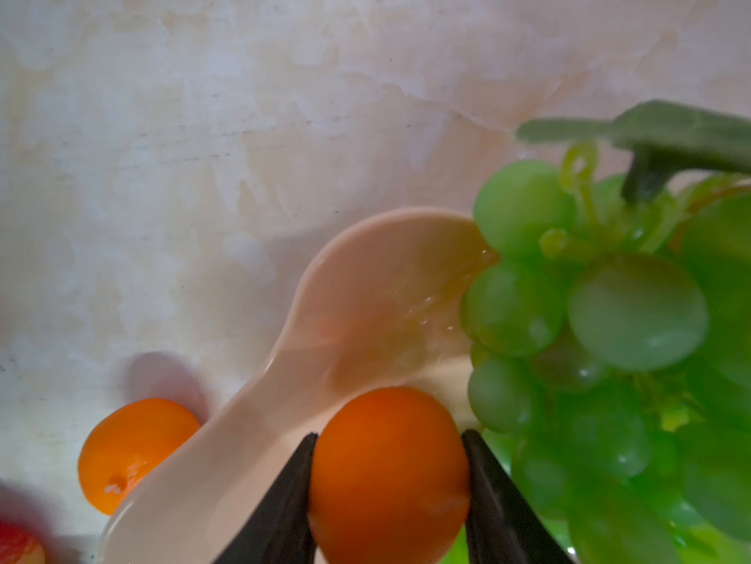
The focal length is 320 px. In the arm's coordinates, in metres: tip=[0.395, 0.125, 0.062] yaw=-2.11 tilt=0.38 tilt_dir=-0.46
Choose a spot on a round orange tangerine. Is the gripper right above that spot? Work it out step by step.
Round orange tangerine: pixel (389, 478)
Where the gripper would land: (394, 453)
Offset right in the picture ~ 0.000 m
Offset up in the picture ~ 0.012 m (measured in the arm's xy plane; from this camera angle, the point appears below the landing spot)
Picture right, in the arm's axes = (cos(yaw), sin(yaw)) = (cos(-2.11), sin(-2.11)) = (-0.513, -0.858)
Picture up, in the arm's axes = (-sin(yaw), cos(yaw)) = (0.858, -0.513)
Move = offset right * picture right + offset up * picture up = 0.000 * (-0.513, -0.858) + 0.012 * (0.858, -0.513) = (0.010, -0.006) m
Goal = tip + move = (0.395, 0.125) + (0.010, -0.006) = (0.405, 0.119) m
Length of the move = sqrt(0.010**2 + (-0.006)**2) = 0.012 m
Lined up (within 0.02 m)? 0.012 < 0.02, so yes
